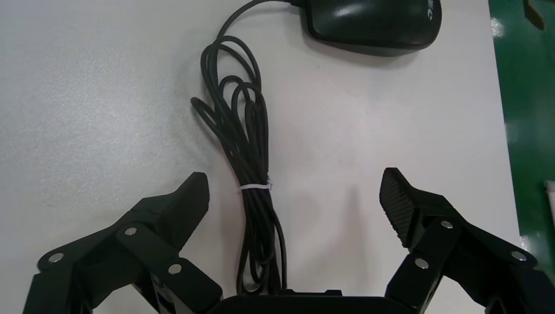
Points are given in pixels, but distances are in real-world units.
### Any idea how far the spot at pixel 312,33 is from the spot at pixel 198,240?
15.5 centimetres

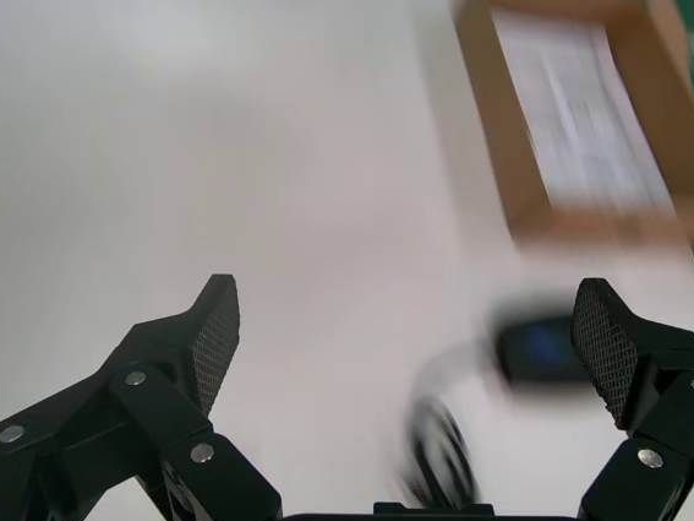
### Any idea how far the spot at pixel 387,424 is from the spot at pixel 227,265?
14.1 centimetres

